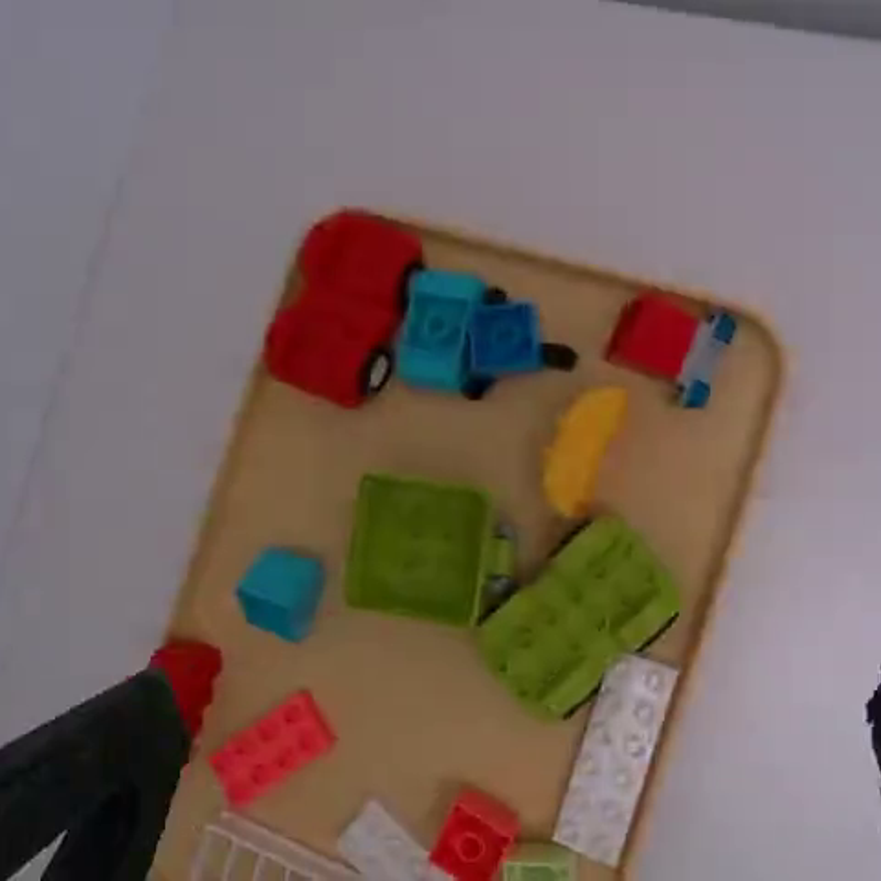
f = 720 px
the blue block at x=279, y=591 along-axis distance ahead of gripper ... 21.7cm
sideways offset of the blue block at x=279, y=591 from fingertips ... 12.3cm to the left
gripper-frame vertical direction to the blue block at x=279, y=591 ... down
